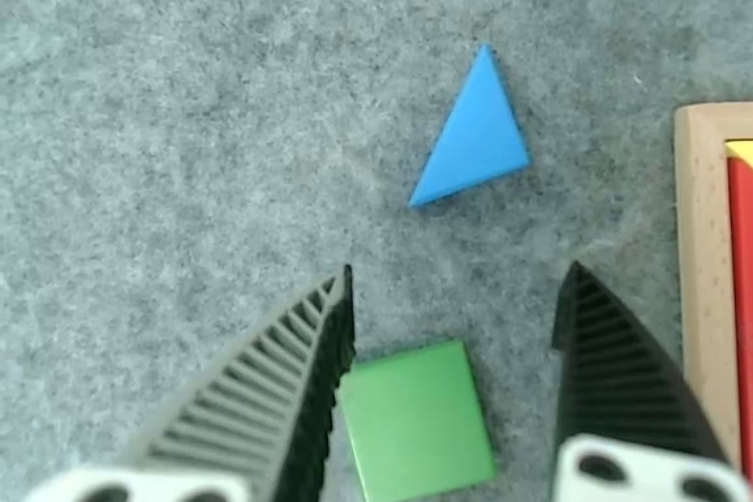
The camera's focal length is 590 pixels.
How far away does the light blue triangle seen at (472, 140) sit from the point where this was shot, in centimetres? Estimated at 15.3 centimetres.
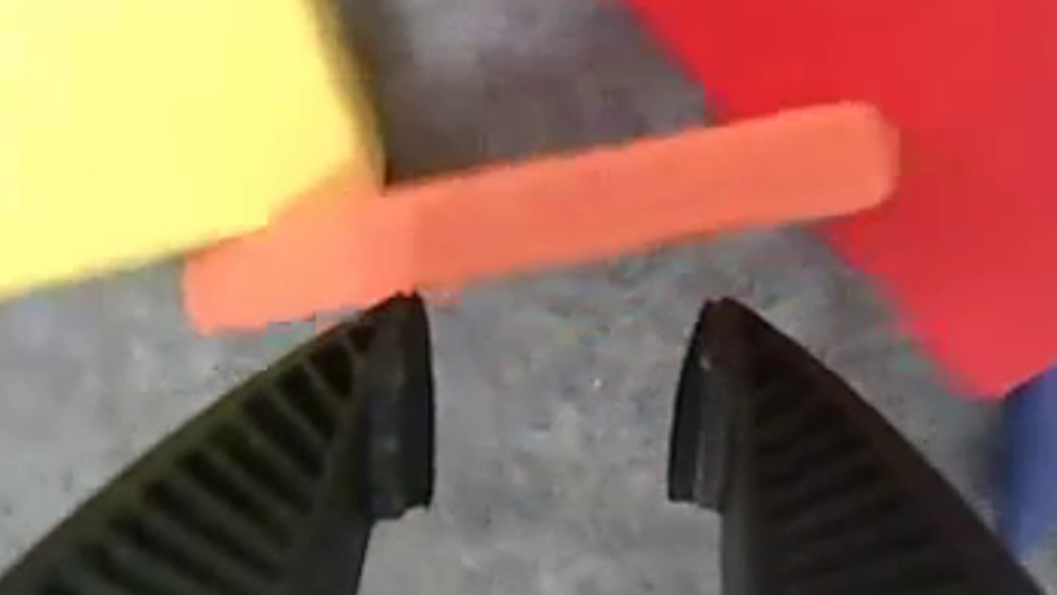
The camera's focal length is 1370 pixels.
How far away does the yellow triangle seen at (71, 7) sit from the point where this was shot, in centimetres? Estimated at 12.8 centimetres.
